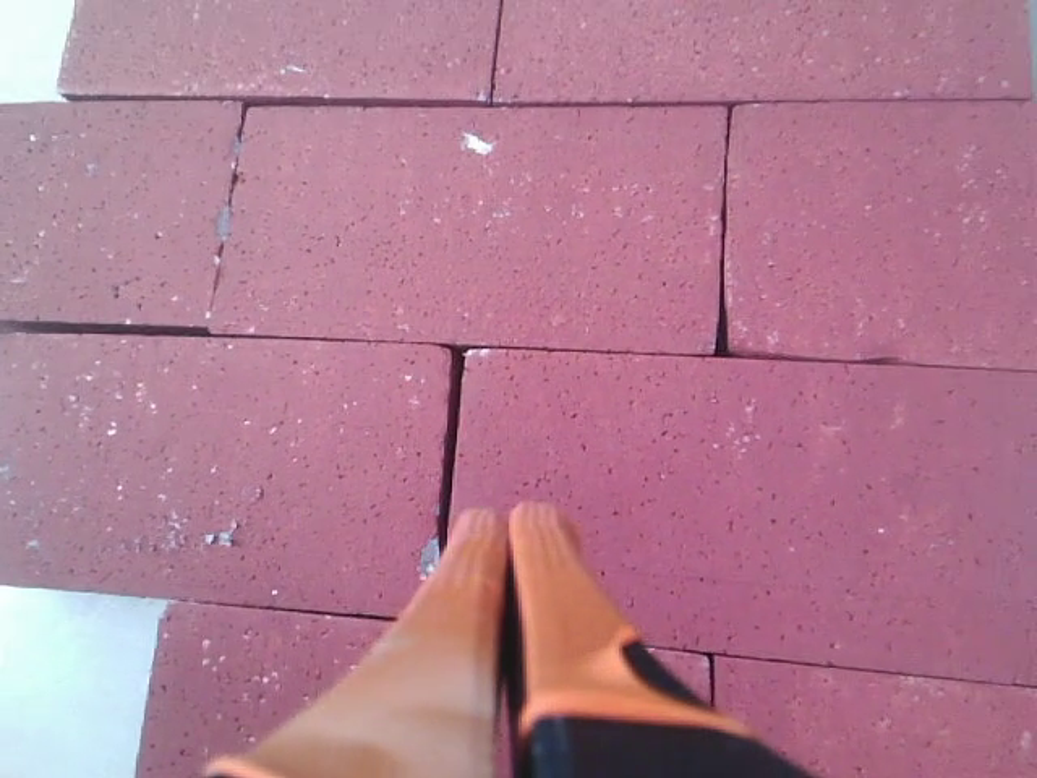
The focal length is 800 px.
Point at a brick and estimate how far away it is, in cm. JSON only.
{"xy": [883, 227], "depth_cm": 34.6}
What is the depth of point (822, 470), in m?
0.329
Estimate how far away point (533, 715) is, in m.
0.070
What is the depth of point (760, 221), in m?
0.355
